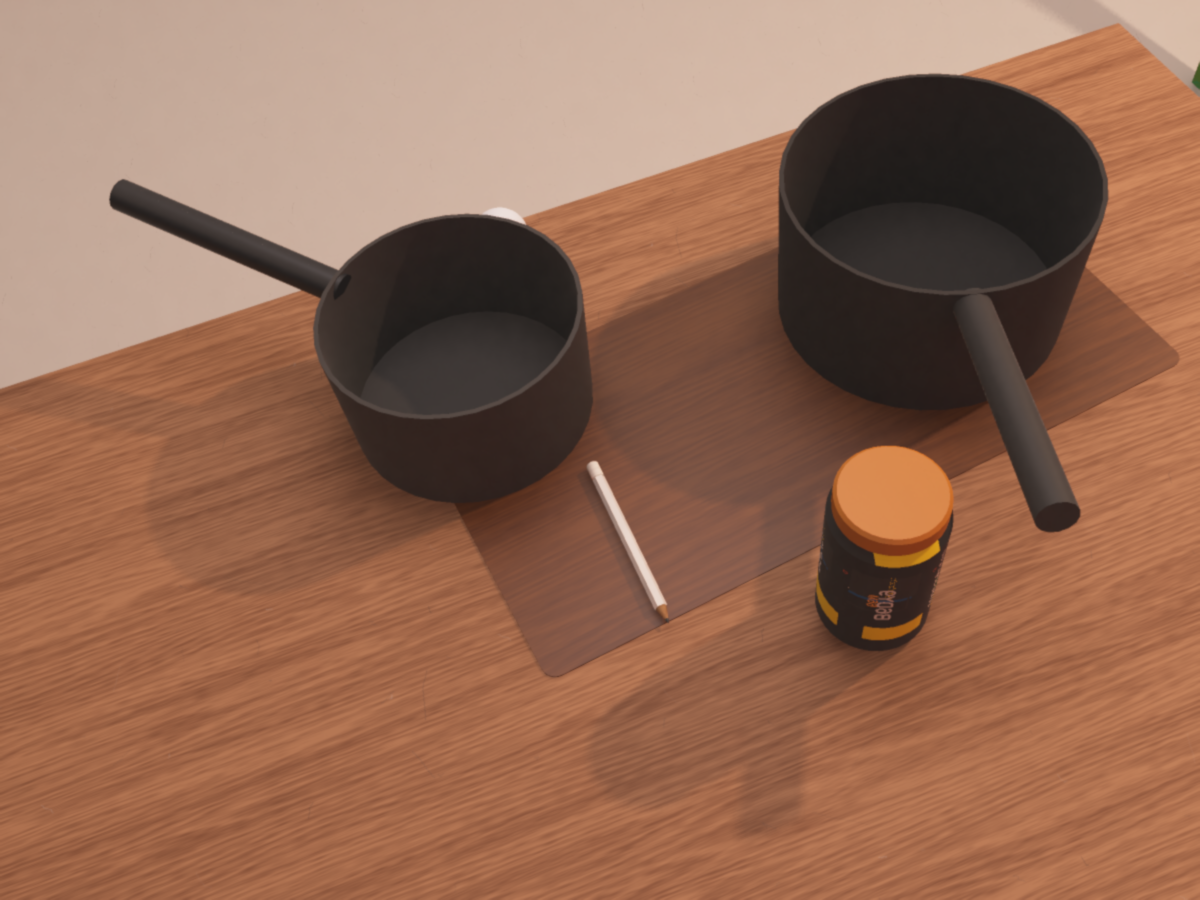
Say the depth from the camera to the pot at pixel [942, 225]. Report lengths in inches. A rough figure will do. 35 inches
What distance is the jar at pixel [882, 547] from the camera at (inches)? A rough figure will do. 24 inches
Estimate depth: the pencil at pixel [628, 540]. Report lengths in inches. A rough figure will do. 29 inches
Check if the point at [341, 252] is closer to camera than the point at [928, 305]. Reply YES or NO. NO
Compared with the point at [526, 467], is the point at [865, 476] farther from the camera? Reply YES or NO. NO
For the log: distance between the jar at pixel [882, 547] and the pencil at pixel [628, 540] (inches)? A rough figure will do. 7 inches
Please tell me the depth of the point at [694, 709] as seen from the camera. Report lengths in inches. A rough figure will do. 27 inches
